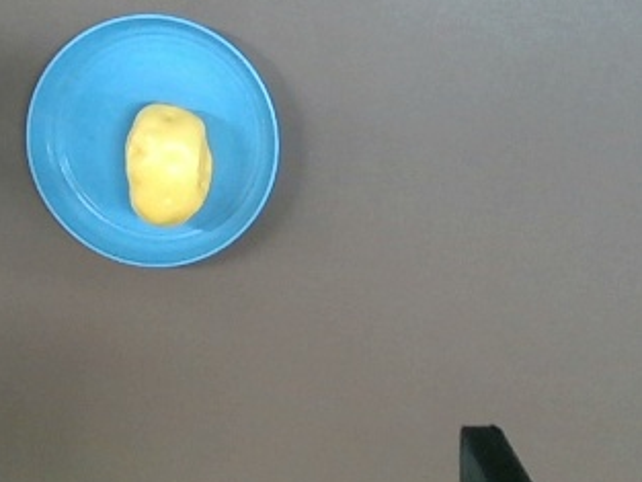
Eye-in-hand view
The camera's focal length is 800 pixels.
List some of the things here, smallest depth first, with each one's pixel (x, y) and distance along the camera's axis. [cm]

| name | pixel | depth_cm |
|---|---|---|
| yellow potato | [169, 163] | 58.2 |
| blue plate | [85, 103] | 62.8 |

